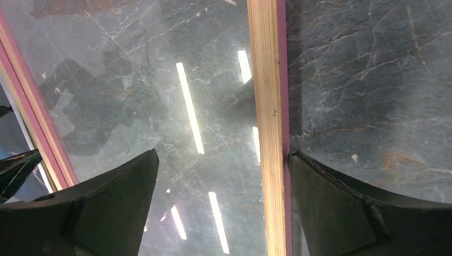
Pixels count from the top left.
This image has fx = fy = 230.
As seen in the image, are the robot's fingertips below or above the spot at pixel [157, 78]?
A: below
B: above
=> A
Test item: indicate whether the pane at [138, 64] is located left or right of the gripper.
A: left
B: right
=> A
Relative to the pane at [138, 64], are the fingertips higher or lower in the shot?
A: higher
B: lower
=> B
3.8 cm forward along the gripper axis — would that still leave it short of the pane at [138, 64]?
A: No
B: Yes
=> B
